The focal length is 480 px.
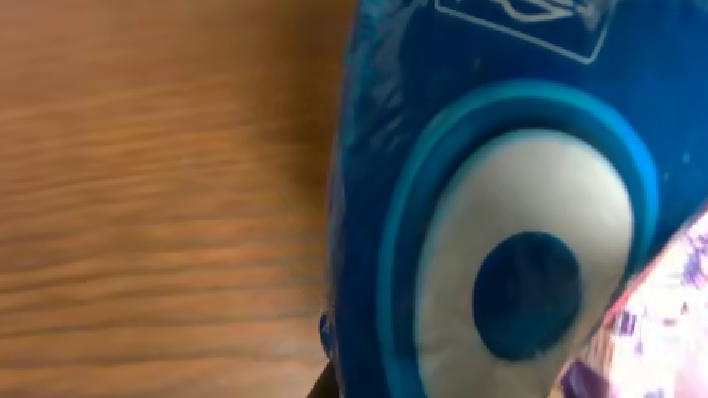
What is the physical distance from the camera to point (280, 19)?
8.39 inches

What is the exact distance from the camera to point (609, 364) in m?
0.161

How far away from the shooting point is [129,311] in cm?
21.4

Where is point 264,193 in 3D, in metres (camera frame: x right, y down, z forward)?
(-0.039, -0.003, 0.213)

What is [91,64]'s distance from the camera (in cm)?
21.6

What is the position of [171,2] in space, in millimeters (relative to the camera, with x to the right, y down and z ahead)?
(-80, -87, 215)

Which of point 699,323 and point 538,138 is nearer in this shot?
point 538,138

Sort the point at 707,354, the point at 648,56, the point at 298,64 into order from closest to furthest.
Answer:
the point at 648,56, the point at 707,354, the point at 298,64

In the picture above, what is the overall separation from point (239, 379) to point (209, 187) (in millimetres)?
85

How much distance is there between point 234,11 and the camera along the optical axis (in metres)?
0.214

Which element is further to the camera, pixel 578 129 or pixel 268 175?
pixel 268 175

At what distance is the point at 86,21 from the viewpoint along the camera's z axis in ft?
0.708

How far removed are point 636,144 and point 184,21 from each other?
0.681ft

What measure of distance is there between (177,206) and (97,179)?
37mm

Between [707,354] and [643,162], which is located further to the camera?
[707,354]

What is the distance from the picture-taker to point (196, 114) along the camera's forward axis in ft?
0.702

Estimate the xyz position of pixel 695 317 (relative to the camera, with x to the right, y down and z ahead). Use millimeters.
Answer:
(115, 40, 155)

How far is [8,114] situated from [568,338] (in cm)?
24.6

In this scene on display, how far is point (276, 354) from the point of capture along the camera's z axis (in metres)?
0.212

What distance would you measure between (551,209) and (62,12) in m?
0.237

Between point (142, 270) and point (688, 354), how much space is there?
21.4 cm

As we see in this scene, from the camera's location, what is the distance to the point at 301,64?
0.213 meters

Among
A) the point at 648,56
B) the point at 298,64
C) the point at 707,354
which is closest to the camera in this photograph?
the point at 648,56
